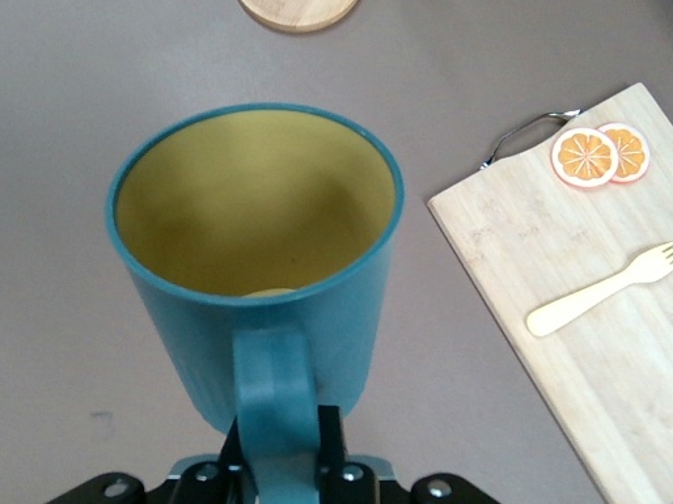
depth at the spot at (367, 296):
14.1 cm
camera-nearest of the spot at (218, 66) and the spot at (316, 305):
The spot at (316, 305)
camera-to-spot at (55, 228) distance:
46.6 cm
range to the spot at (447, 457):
44.7 cm
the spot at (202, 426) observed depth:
44.2 cm
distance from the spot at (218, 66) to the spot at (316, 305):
43.7 cm
